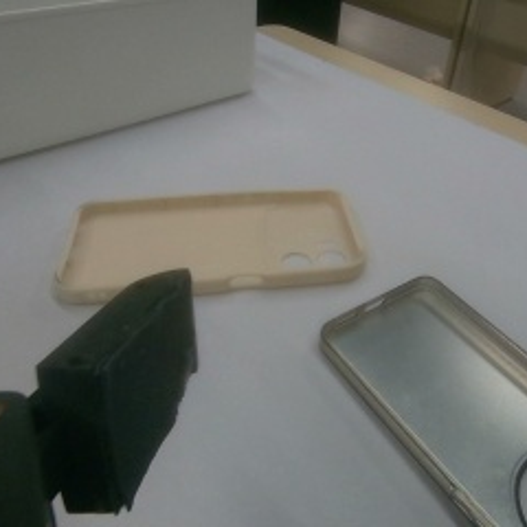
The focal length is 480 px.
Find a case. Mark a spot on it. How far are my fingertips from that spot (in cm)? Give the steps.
Where the fingertips would meet: pixel (370, 291), depth ≈ 11.2 cm
Case: pixel (260, 238), depth ≈ 29.1 cm
Forward = object depth - fingertip depth = 29.1 - 11.2 = 17.9 cm
Right of the fingertips ≈ -5.3 cm
Down from the fingertips ≈ -2.2 cm
Distance = √(forward² + right² + down²) = √(17.9² + (-5.3)² + (-2.2)²) = 18.8 cm
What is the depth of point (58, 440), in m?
0.064
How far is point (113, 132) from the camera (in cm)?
37.6
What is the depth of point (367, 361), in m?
0.231
